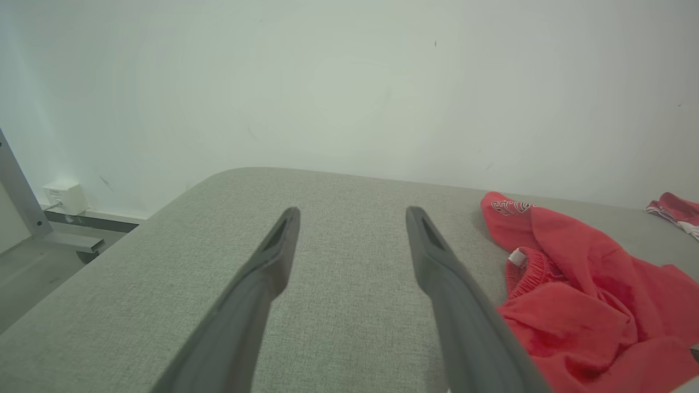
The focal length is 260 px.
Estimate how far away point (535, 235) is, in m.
0.272
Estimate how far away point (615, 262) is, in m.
0.214
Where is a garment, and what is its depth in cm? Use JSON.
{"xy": [598, 310], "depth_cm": 16.9}
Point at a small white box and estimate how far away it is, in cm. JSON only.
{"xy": [64, 192], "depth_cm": 72.6}
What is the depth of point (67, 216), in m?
0.776
